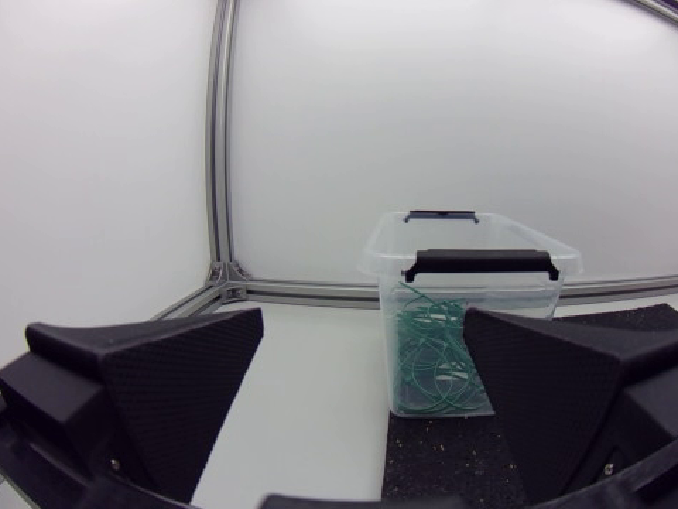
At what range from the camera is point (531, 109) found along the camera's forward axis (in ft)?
1.649

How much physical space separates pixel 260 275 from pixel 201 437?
2.089 feet

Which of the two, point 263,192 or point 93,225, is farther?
point 263,192

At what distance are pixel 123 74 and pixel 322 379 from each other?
524mm

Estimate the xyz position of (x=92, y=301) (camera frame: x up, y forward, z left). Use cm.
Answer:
(-7.2, 34.2, 34.0)

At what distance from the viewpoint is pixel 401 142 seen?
0.571m

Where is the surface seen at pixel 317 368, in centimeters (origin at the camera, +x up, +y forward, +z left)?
(-15.4, 41.6, 3.1)

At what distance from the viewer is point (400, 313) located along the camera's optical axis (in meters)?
0.252

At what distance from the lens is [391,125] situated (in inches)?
22.31

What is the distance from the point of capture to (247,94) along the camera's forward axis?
602mm

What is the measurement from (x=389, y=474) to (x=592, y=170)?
66.8cm

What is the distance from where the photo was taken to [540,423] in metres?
0.057

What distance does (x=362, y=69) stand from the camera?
54.9cm

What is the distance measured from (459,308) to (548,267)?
0.254ft

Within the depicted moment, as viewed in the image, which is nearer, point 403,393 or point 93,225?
point 403,393

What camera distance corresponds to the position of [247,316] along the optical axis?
0.318 ft

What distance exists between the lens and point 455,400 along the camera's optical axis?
272 millimetres

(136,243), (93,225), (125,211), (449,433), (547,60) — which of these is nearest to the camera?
(449,433)

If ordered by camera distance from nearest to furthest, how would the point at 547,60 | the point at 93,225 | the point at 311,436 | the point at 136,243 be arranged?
the point at 311,436
the point at 93,225
the point at 136,243
the point at 547,60

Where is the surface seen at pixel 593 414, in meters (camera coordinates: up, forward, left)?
(-0.030, 0.038, -0.044)

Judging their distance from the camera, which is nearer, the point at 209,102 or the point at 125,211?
the point at 125,211

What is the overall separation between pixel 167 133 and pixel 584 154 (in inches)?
32.07

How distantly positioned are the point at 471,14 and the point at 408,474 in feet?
2.447
